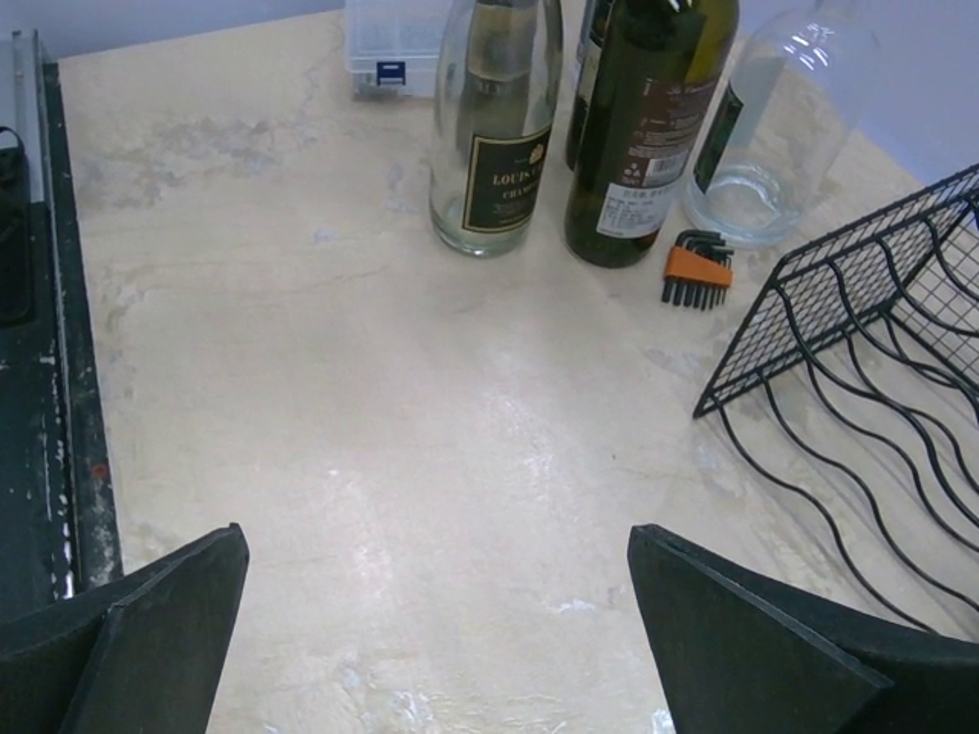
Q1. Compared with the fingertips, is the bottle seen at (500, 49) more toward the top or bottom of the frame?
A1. Top.

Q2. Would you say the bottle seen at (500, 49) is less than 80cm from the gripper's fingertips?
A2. Yes.

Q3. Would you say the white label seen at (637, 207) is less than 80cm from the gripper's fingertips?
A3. Yes.

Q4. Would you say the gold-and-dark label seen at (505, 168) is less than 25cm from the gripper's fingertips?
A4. No.

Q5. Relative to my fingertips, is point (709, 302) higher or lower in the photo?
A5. Higher.

